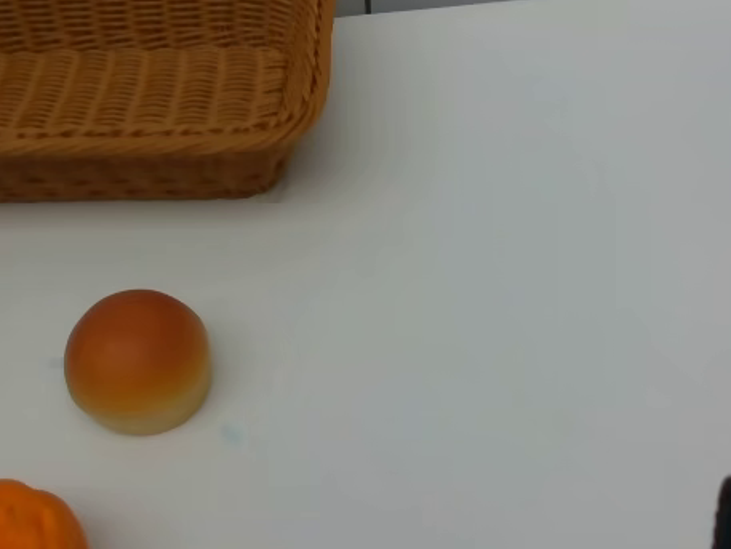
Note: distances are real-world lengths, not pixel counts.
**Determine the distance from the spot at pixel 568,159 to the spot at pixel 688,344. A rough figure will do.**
14cm

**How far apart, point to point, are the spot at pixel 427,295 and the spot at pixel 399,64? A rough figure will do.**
20cm

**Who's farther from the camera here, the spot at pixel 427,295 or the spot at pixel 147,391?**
The spot at pixel 427,295

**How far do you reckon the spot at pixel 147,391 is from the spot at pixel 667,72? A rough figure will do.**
38cm

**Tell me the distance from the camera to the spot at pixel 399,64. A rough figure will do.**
63cm

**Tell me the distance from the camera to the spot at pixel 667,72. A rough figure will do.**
61cm

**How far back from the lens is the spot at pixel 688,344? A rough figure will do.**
47cm

